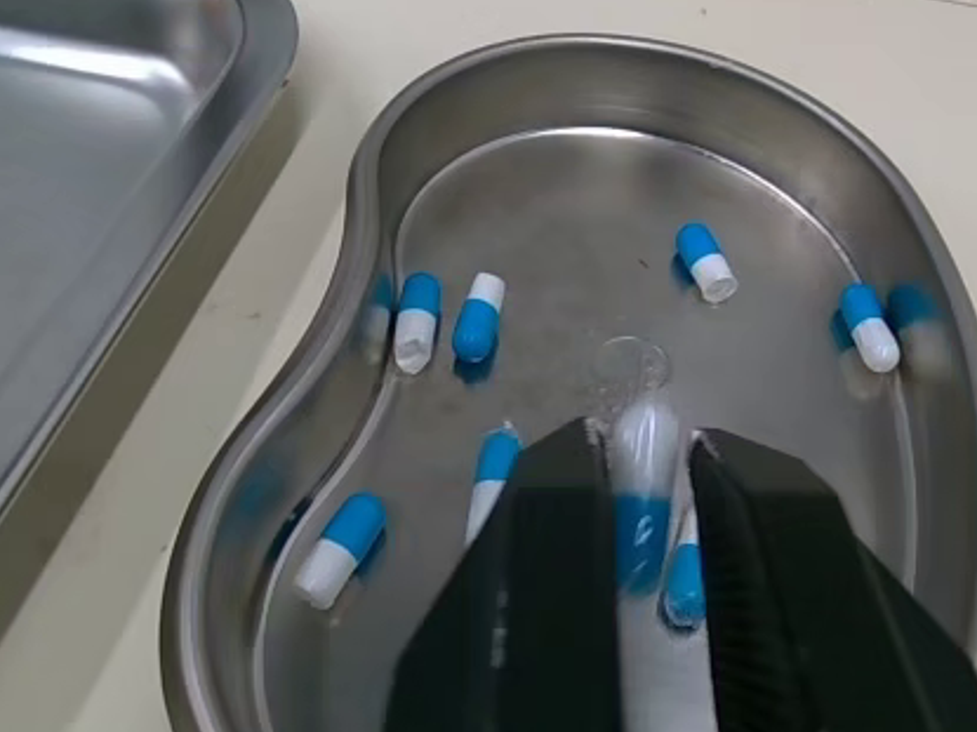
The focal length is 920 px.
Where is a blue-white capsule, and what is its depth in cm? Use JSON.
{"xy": [356, 523], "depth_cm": 14.0}
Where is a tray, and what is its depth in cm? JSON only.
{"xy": [545, 161], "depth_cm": 20.4}
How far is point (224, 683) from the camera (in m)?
0.112
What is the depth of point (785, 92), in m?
0.200
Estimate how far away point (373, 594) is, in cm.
14.1
